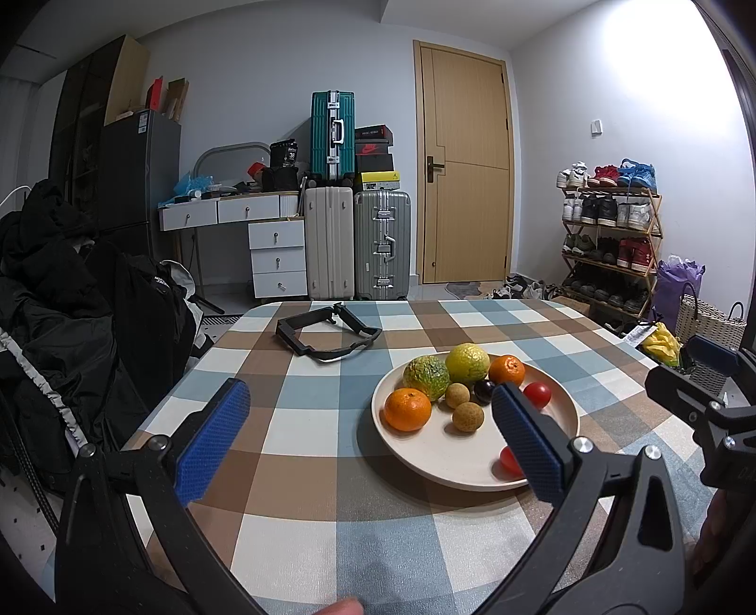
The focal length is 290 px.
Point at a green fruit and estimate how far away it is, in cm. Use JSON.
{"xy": [426, 374], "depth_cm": 30.4}
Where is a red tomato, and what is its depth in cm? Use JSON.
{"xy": [536, 391], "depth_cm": 27.8}
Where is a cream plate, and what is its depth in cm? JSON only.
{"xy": [452, 458], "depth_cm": 23.6}
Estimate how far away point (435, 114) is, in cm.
230.0
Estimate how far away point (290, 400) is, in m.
0.328
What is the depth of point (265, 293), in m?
2.047
